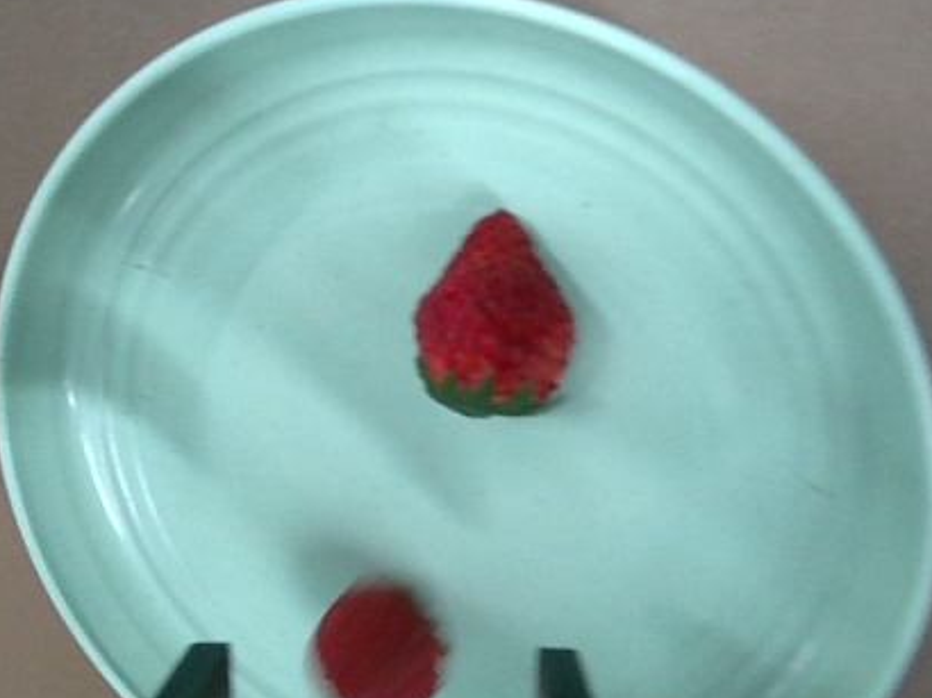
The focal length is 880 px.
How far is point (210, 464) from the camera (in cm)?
21.9
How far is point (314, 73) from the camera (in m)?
0.171
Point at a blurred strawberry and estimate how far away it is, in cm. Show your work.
Pixel: (378, 649)
Endpoints: (325, 679), (433, 625)
Size in pixels = sqrt((433 - 325)^2 + (679 - 625)^2) = 121 px
Physical size ≈ 2.9 cm
Distance from the camera = focal length * physical size / size in pixels = 880 * 2.9 / 121 = 21.1 cm
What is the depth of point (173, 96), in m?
0.171
